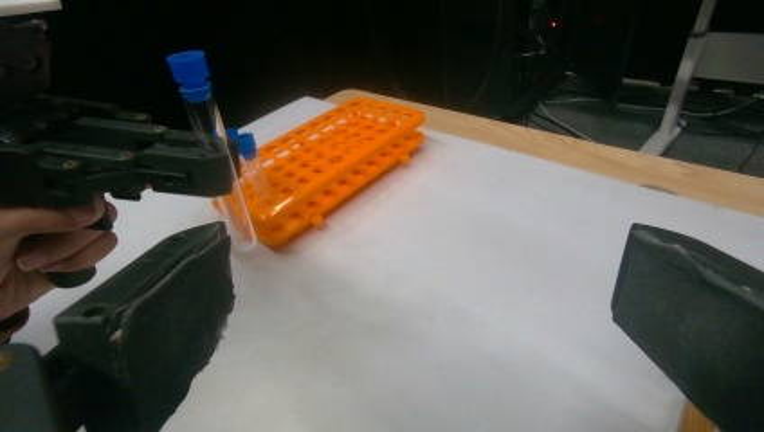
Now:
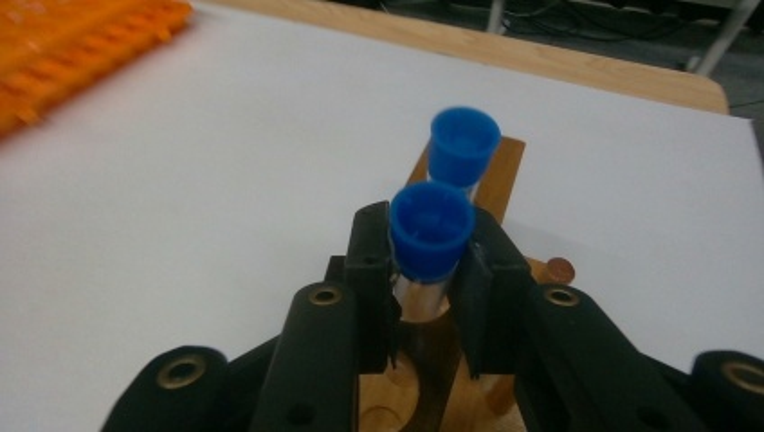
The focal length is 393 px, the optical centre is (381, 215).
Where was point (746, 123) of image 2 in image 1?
out of view
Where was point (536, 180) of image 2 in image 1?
out of view
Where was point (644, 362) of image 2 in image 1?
on the gripper
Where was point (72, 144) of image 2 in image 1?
[344, 246]
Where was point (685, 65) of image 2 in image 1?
out of view
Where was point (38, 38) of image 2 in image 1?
[334, 167]
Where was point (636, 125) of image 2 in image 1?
out of view
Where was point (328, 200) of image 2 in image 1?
[570, 332]
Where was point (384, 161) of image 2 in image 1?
hidden
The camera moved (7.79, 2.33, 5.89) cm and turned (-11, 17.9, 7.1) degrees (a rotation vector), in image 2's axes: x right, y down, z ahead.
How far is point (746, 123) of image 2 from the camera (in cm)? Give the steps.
In image 1: out of view, so can't triangulate
Estimated depth ~ 28.3 cm
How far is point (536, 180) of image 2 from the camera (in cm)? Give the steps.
In image 1: out of view, so can't triangulate
Estimated depth ~ 25.2 cm
